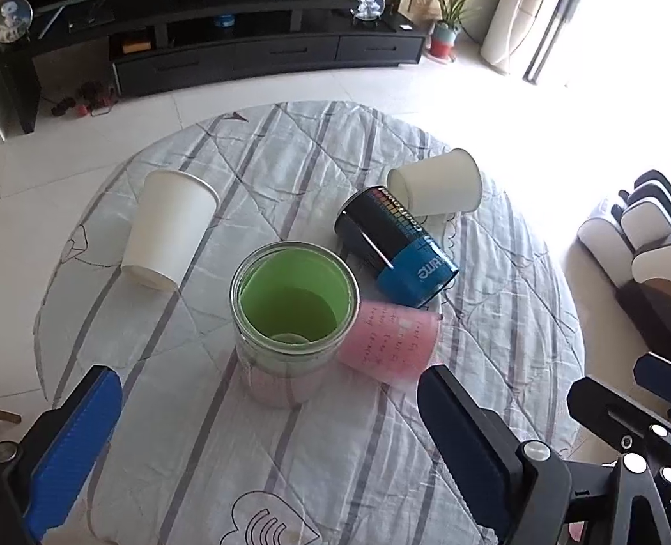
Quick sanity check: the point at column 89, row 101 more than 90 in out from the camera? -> no
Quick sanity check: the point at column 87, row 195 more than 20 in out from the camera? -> yes
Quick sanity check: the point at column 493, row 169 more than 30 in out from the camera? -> yes
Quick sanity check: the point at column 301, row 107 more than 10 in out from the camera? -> yes
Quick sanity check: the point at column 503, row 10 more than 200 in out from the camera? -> no
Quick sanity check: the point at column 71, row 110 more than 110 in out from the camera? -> no
